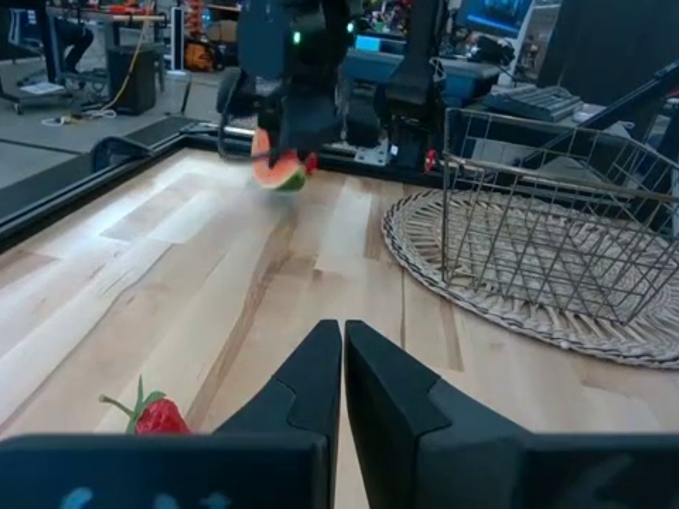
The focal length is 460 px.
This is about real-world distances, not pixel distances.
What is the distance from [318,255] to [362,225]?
0.073m

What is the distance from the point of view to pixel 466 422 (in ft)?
0.202

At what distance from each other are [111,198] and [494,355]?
34.4 centimetres

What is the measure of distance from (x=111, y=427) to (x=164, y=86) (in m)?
3.679

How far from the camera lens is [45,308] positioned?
27.5cm

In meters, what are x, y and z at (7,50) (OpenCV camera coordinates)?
(-2.486, -1.536, 3.218)

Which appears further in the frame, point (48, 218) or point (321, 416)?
point (48, 218)

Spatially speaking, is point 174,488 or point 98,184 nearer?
point 174,488

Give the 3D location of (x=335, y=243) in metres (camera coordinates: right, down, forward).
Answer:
(-0.004, -0.009, 0.400)

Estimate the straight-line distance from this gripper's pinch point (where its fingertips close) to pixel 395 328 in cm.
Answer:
21.6

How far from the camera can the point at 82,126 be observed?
2563 millimetres

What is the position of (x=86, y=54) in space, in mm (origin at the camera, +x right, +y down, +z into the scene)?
(-1929, -1532, 3339)

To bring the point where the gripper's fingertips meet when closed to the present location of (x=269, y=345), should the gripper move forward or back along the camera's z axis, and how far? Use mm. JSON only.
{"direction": "forward", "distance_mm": 175}

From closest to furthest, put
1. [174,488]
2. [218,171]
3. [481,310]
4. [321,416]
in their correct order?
[174,488], [321,416], [481,310], [218,171]

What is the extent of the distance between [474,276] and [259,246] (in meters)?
0.180

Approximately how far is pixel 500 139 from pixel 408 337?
0.581 meters

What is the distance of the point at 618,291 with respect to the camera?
41.4 cm

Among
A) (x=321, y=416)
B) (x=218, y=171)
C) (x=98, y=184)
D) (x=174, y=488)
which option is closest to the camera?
(x=174, y=488)

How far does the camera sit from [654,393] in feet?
1.016

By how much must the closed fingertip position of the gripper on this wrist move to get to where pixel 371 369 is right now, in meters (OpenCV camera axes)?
(0.005, 0.000, -0.030)

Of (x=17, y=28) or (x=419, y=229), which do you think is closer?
(x=419, y=229)

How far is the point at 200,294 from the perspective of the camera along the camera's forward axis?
0.314m

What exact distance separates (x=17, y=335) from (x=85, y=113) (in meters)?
3.038

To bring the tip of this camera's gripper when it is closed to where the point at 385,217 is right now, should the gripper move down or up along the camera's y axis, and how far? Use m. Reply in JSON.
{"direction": "up", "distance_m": 0.056}

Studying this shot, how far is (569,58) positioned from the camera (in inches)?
55.04

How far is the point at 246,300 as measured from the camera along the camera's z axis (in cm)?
31.7

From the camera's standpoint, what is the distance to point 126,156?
1.573 ft
